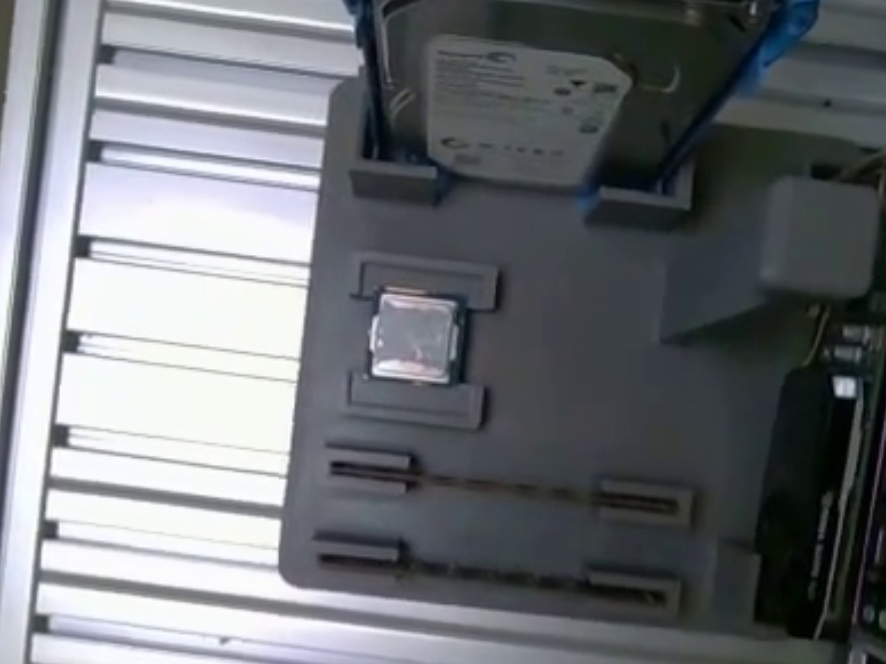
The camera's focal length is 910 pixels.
The processor chip located at (x=416, y=327) has a width of 3.6 centimetres.
The hard drive and the processor chip located at (x=416, y=327) differ in depth, and the closer of them is the hard drive.
